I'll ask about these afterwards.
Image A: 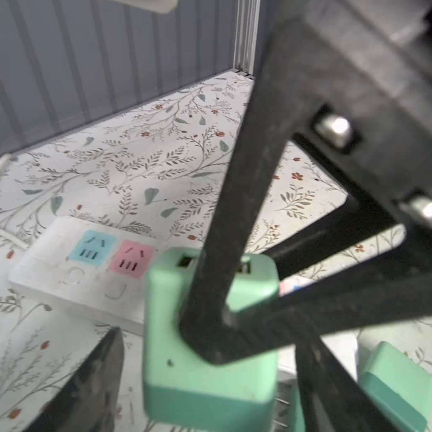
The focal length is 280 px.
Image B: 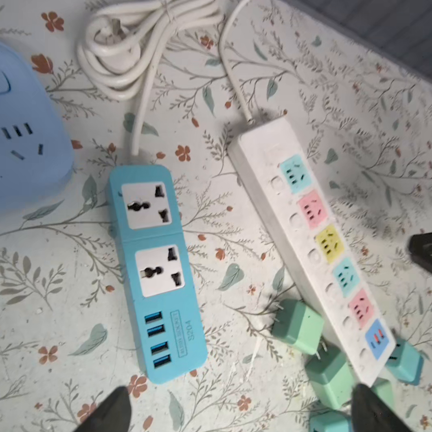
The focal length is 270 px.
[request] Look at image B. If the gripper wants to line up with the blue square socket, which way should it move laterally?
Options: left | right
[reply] right
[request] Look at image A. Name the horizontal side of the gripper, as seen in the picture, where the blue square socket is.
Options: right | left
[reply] left
